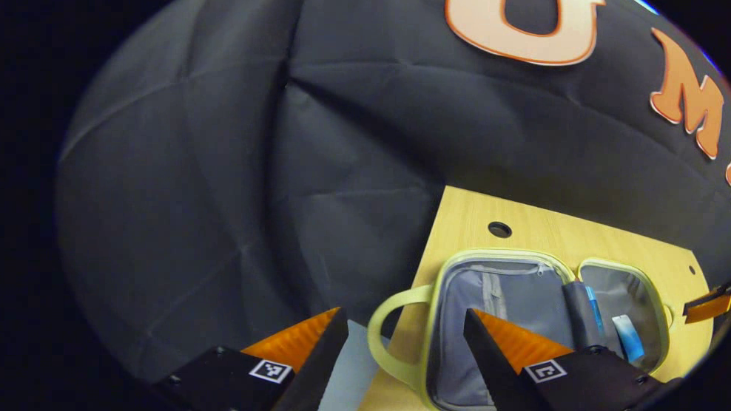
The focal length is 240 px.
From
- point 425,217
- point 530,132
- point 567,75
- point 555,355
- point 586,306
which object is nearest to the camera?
point 555,355

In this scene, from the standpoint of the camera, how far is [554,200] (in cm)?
46.4

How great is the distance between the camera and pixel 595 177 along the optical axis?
13.88 inches

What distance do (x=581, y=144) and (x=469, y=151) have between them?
270 millimetres

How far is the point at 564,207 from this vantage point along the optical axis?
18.12 inches

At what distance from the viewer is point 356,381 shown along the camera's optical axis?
66.0 cm

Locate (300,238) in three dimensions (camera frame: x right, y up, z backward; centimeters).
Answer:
(-18.7, -10.3, -64.7)

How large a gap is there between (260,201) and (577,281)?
63.6 centimetres

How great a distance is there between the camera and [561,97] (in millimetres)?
297

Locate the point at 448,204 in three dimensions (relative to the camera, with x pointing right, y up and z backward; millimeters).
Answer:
(201, 4, -548)

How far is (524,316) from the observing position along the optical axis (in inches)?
9.27

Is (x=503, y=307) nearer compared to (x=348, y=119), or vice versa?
(x=503, y=307)

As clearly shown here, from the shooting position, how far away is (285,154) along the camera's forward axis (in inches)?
21.09

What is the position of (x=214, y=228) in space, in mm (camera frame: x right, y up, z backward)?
(-296, -46, -392)

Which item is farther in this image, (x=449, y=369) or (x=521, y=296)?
(x=521, y=296)

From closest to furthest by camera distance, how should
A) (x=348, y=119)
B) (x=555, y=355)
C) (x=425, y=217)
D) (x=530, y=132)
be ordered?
(x=555, y=355), (x=530, y=132), (x=348, y=119), (x=425, y=217)

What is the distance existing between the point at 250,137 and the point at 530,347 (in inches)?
20.51

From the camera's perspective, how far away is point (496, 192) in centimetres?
54.3

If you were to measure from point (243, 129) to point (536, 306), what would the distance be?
604 millimetres

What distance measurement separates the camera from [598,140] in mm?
298

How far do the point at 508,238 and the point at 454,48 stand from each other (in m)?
0.467

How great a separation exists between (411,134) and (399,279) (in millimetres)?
506
